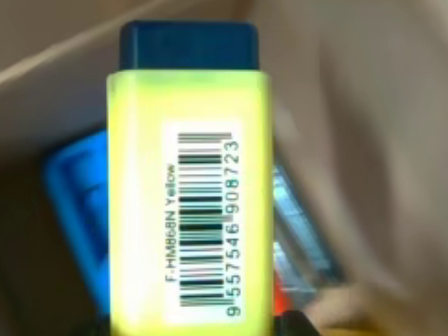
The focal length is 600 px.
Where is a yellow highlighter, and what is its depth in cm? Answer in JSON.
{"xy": [188, 87], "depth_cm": 8.7}
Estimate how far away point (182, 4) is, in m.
0.19
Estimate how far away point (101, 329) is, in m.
0.09
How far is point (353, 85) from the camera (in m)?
0.29
